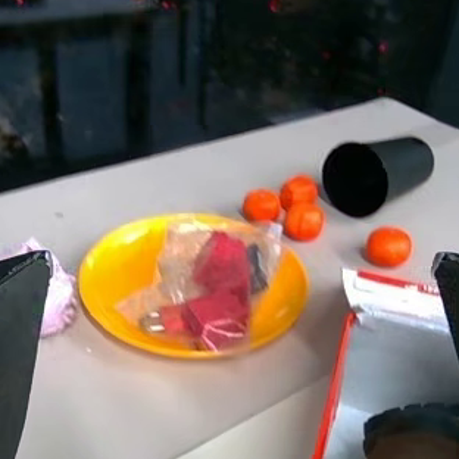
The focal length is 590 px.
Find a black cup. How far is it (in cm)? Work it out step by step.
Pixel: (365, 175)
Endpoints: (322, 183), (432, 172)
Size in pixels = √((432 - 322)² + (183 - 172)²) = 111 px
Real size ≈ 12.1 cm
Depth = focal length × real size / size in pixels = 590 × 12.1 / 111 = 64.3 cm
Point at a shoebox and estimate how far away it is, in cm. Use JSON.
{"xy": [397, 361], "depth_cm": 36.0}
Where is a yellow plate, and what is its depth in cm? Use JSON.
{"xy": [116, 268], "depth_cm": 51.5}
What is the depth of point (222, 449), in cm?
37.4
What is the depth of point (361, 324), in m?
0.362
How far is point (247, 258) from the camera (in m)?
0.505
